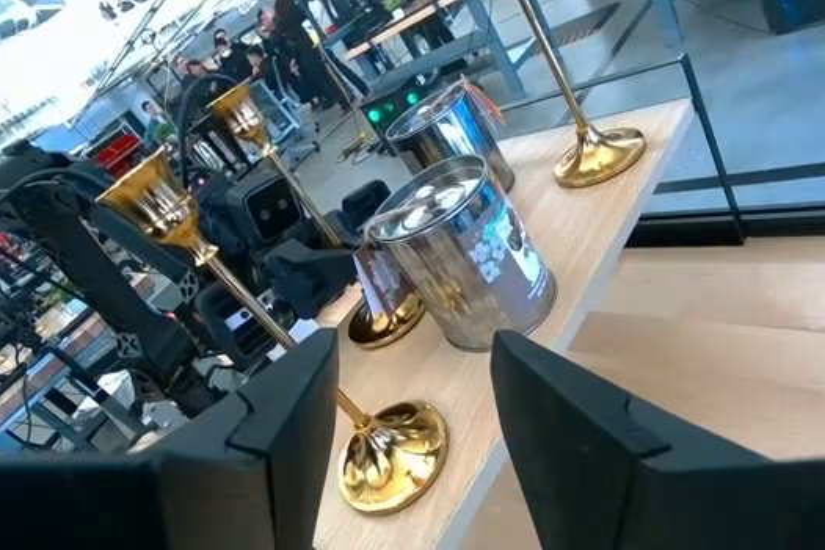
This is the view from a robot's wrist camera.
<question>Fingertips: closer than 4.3 inches to the gold candlestick at pixel (397, 445)? Format: JSON</question>
<answer>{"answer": false}</answer>
